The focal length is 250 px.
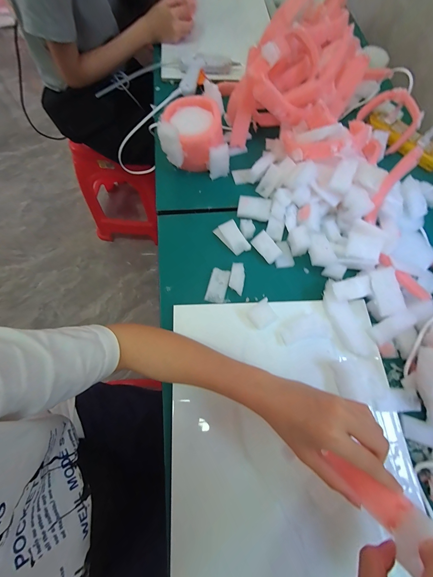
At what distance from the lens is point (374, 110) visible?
533 mm

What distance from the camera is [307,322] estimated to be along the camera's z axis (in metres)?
0.366

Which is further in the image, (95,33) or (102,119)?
(102,119)

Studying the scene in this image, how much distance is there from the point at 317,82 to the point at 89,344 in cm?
50.9

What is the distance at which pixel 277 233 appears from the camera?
16.75 inches

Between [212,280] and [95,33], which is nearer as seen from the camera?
[212,280]

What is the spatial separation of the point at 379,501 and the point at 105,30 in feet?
3.258

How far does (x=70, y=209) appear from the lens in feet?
4.395

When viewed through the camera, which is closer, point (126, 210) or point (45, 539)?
point (45, 539)

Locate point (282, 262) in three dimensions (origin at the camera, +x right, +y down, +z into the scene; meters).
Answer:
(0.110, -0.043, 0.412)

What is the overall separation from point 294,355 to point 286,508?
175mm

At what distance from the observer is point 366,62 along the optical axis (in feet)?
1.585

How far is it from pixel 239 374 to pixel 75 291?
1126 millimetres

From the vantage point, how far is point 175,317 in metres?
0.368

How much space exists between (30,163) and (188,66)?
53.24 inches

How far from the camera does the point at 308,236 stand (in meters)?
0.396

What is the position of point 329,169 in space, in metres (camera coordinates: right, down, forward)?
(0.187, -0.197, 0.409)

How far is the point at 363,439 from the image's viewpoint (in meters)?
0.206

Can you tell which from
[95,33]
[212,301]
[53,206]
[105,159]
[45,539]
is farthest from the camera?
[53,206]

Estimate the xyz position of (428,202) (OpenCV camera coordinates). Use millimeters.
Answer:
(401, -163, 468)

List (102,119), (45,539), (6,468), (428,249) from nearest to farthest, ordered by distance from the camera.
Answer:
(6,468), (45,539), (428,249), (102,119)

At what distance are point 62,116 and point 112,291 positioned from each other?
684 millimetres

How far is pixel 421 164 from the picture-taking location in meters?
0.505
